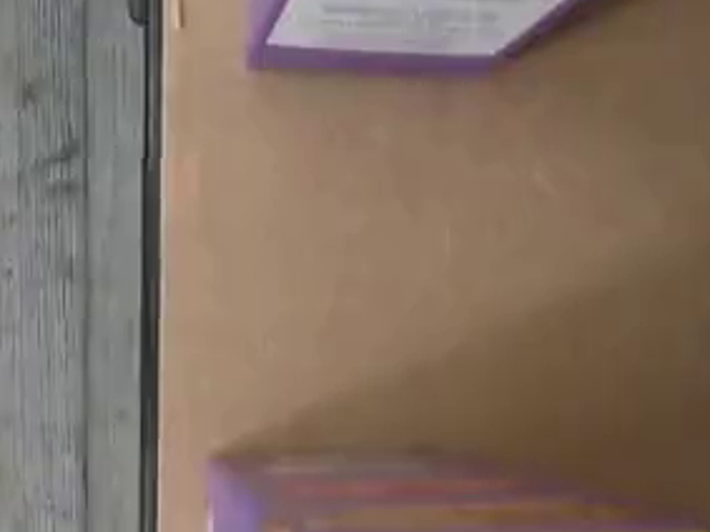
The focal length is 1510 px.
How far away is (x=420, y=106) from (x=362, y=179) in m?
0.02

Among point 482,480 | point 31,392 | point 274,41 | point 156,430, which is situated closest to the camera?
point 482,480

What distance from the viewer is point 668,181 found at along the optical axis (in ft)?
1.00

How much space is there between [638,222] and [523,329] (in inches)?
1.22

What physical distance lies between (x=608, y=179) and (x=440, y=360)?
0.05 metres

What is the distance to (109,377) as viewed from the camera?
0.35 meters

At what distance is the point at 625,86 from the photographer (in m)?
0.30

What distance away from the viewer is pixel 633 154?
0.996ft

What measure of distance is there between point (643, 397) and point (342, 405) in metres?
0.06

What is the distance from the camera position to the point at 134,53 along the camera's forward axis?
35.9cm

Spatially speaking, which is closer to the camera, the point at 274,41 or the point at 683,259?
the point at 274,41

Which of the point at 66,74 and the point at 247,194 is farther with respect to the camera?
the point at 66,74

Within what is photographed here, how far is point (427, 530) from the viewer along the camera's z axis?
0.16 meters

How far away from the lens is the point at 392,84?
29.8 cm

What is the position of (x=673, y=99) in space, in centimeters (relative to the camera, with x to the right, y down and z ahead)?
(6.2, -3.2, 30.5)

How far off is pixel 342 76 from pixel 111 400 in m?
0.10

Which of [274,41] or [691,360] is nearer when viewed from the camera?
[274,41]

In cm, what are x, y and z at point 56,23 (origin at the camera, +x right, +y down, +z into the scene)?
(-7.0, -5.7, 35.6)

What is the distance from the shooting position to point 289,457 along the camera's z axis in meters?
0.27

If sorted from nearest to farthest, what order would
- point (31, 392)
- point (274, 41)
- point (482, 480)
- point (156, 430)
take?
point (482, 480) < point (274, 41) < point (156, 430) < point (31, 392)

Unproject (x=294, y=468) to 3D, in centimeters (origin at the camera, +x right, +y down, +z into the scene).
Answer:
(-1.0, 3.4, 25.3)

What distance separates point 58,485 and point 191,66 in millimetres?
114

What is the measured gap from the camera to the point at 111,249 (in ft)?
1.17
